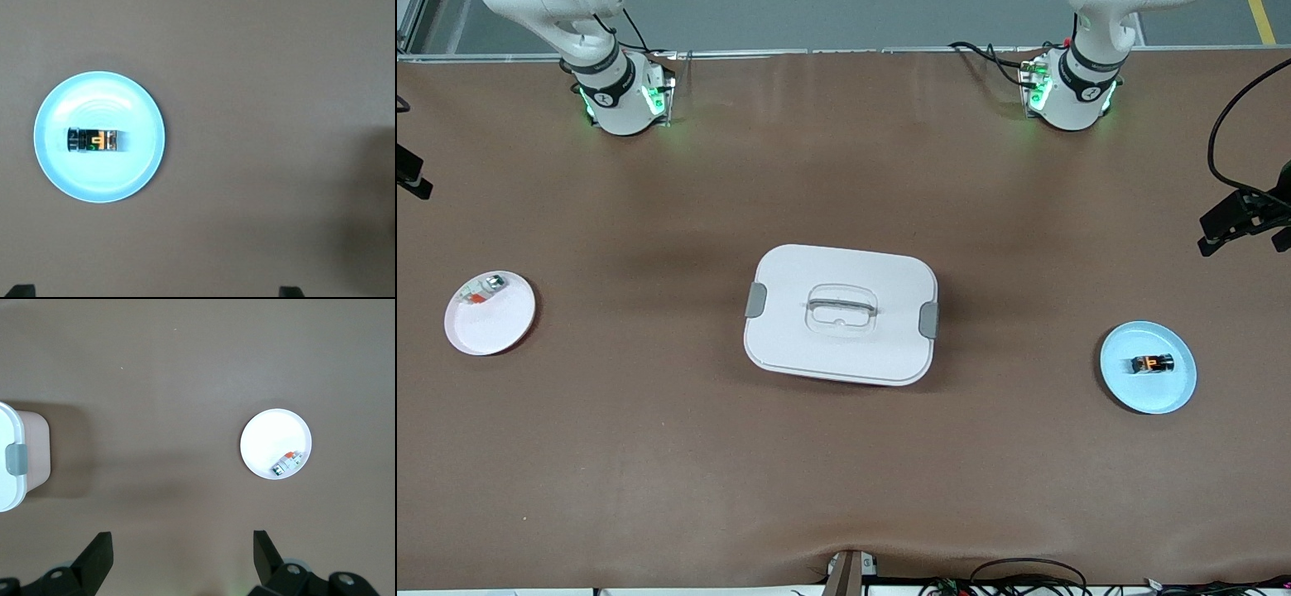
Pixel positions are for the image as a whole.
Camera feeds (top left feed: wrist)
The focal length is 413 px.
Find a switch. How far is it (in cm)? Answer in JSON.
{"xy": [94, 140], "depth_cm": 56.7}
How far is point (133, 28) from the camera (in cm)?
59.0
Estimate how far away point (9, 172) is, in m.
0.60
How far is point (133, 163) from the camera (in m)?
0.60
